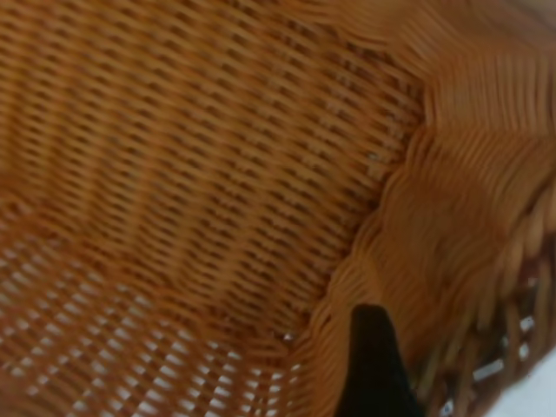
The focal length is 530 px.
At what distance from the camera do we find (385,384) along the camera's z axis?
0.298ft

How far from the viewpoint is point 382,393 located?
0.289 ft

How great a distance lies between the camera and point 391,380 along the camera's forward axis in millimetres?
92
